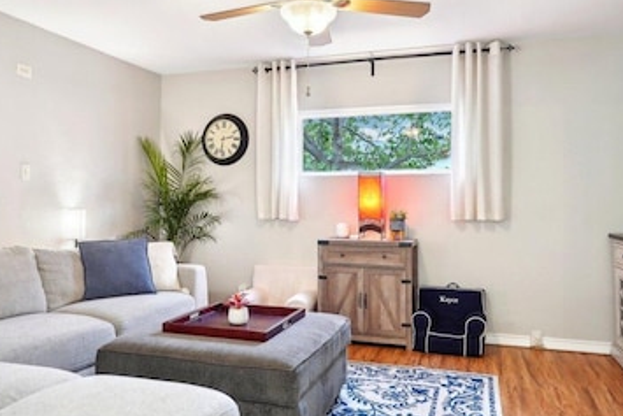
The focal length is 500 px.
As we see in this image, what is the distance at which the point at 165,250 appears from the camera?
4.06 m

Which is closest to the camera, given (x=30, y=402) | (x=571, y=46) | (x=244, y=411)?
(x=30, y=402)

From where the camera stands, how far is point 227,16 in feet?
9.06

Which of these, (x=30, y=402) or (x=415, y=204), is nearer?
(x=30, y=402)

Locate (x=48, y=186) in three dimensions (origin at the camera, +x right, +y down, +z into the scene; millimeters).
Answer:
(-2080, -167, 3942)

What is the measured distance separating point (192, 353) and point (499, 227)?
9.62 feet

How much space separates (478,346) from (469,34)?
2.46 metres

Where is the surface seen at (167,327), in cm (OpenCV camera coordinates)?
(-76, 63, 265)

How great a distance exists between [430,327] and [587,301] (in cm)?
128

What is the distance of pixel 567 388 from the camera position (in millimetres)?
3199

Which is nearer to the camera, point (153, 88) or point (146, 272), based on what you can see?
point (146, 272)

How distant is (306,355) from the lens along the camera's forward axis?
2.31m

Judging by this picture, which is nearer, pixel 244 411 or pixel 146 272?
pixel 244 411

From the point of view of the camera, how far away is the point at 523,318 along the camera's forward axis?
417 centimetres

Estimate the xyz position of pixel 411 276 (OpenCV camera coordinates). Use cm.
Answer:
(81, 56, 407)

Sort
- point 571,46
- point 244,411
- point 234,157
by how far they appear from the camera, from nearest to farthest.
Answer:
point 244,411, point 571,46, point 234,157

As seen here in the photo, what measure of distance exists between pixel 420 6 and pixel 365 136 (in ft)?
6.98

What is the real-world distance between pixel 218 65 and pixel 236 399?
3533 millimetres

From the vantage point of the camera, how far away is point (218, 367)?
2230mm

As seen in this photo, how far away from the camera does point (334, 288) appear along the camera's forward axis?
168 inches

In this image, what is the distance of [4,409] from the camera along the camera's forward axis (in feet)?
5.12

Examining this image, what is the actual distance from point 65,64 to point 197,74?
4.47 feet

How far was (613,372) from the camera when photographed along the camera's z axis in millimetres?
3505
